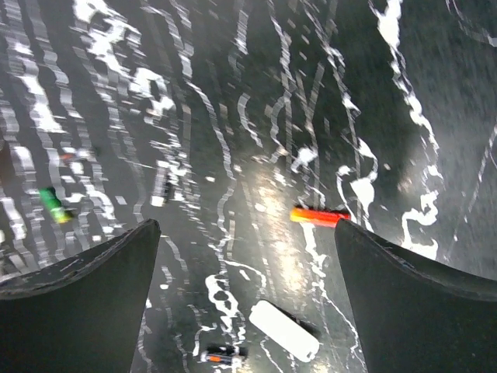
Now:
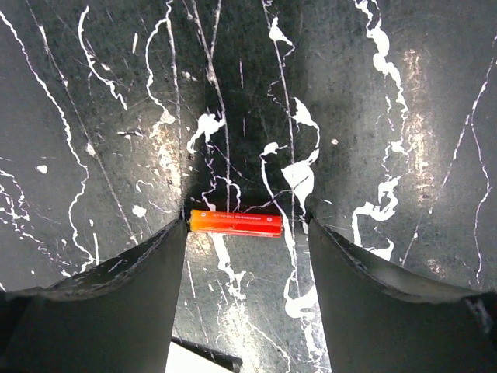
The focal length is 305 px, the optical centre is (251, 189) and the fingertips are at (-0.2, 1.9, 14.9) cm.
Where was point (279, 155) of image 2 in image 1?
[351, 175]
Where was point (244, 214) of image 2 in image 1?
[325, 212]
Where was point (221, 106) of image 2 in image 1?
[314, 145]
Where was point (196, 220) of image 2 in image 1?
[294, 214]
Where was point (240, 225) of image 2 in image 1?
[322, 218]
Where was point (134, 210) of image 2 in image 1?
[257, 206]
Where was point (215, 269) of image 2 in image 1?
[304, 251]
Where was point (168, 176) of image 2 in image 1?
[280, 186]
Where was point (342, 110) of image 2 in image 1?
[391, 147]
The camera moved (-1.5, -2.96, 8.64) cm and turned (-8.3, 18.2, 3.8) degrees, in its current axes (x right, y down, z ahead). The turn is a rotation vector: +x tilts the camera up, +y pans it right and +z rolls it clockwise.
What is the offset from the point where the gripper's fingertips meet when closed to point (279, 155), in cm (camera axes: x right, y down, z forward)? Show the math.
Same point in image 1: (351, 175)
Lens distortion: small
With the camera's turn undone = (351, 175) rotated by (8.3, -18.2, -3.8) degrees = (249, 128)
Parallax in x = 249 - 279 = -30 px
Pixels from centre = 249 - 251 = -2 px
Depth = (focal length * move right - pixels from centre * move ahead) / parallax = (305 * (-1.5) - (-2) * 8.64) / (-30) = (-457.5 - (-17.28)) / (-30) = -440.22 / (-30) = 14.7 cm
Right of the camera = (x - centre x) * depth / focal length = (279 - 251) * 14.7 / 305 = 1.3 cm
Down from the camera = (y - centre y) * depth / focal length = (155 - 189) * 14.7 / 305 = -1.6 cm
Offset = (right, down, depth) - fingertips = (1.3, -1.6, 14.7) - (-0.2, 1.9, 14.9) = (1.5, -3.5, -0.2) cm
Between the fingers? no
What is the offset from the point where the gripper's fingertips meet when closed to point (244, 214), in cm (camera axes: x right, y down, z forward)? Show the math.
Same point in image 1: (325, 212)
Lens distortion: small
With the camera's turn undone = (325, 212) rotated by (8.3, -18.2, -3.8) degrees = (226, 166)
Parallax in y = 166 - 214 = -48 px
Pixels from centre = 166 - 189 = -23 px
Depth = (focal length * move down - pixels from centre * move ahead) / parallax = (305 * (-2.96) - (-23) * 8.64) / (-48) = (-902.8 - (-198.72)) / (-48) = -704.08 / (-48) = 14.7 cm
Right of the camera = (x - centre x) * depth / focal length = (244 - 251) * 14.7 / 305 = -0.3 cm
Down from the camera = (y - centre y) * depth / focal length = (214 - 189) * 14.7 / 305 = 1.2 cm
Offset = (right, down, depth) - fingertips = (-0.3, 1.2, 14.7) - (-0.2, 1.9, 14.9) = (-0.1, -0.7, -0.2) cm
Between the fingers? yes
